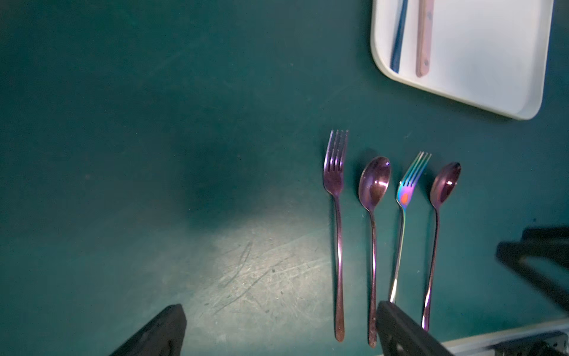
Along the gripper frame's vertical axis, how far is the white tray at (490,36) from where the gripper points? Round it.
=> The white tray is 0.13m up.
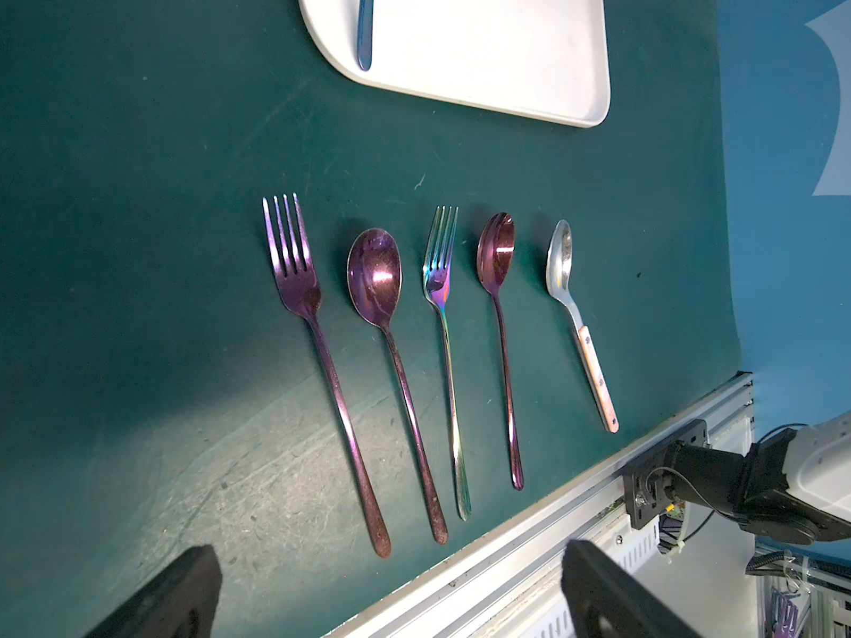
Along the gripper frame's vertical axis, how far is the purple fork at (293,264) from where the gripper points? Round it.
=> The purple fork at (293,264) is 0.03m up.
